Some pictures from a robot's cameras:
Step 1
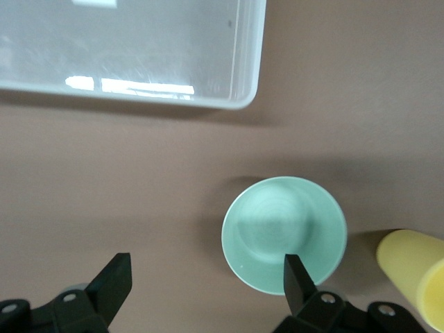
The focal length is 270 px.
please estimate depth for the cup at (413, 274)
About 9.5 inches.
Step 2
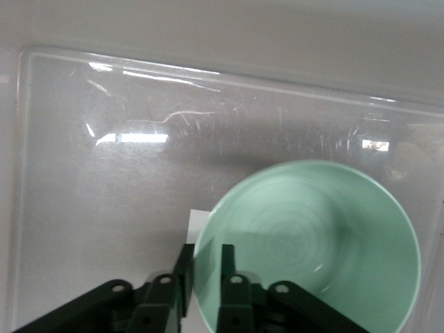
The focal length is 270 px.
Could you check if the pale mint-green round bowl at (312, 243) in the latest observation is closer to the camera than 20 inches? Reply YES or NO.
YES
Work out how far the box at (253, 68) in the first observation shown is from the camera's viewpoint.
Approximately 8.8 inches.
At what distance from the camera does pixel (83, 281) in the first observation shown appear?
Somewhere near 12.1 inches.
